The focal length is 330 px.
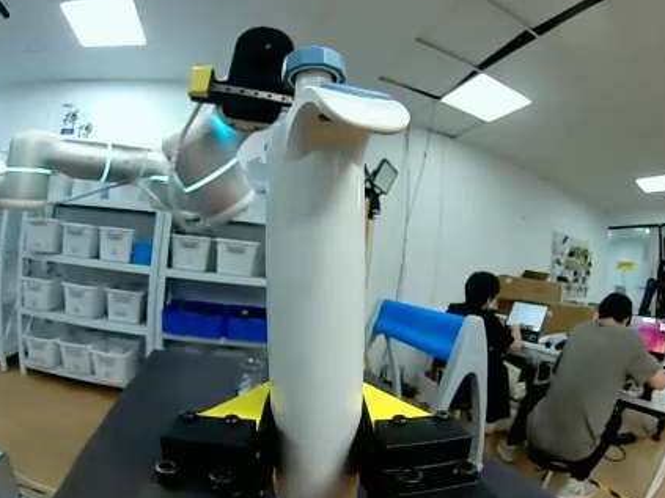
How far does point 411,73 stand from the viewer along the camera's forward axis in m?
2.304

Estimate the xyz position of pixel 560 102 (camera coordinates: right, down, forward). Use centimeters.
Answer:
(193.6, -126.1, 212.5)

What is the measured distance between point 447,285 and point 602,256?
3.735 m

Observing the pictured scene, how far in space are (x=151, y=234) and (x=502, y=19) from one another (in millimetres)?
2833

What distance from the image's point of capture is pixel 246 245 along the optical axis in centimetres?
215.3

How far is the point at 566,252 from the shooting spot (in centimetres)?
391.5

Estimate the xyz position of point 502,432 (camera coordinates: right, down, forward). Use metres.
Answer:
(1.278, 1.334, 1.946)

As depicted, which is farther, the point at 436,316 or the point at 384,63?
the point at 384,63

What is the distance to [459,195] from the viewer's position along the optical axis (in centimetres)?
333.3

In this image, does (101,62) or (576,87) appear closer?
(576,87)

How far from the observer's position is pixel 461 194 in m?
3.343

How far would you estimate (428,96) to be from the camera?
2.614m

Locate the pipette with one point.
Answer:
[315, 294]

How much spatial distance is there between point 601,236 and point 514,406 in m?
4.183

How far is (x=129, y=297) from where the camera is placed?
6.387 ft

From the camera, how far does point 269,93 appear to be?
1.016ft

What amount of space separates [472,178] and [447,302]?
4.572 feet

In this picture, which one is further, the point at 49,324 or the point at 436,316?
the point at 49,324
